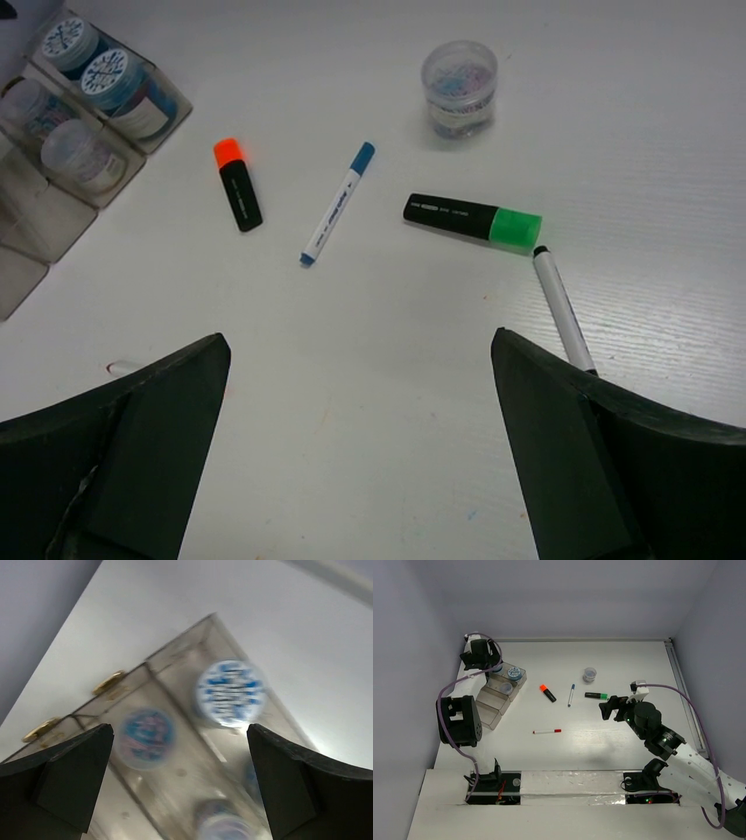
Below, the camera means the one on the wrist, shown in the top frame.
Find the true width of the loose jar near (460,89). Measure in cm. 5.5 cm.
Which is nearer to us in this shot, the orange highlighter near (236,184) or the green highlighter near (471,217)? The green highlighter.
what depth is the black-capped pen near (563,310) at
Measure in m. 0.311 m.
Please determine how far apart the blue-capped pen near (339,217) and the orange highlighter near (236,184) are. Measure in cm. 10.9 cm.
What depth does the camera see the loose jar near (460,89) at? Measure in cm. 35.7 cm.
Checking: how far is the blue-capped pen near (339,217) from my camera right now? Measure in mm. 400 mm.
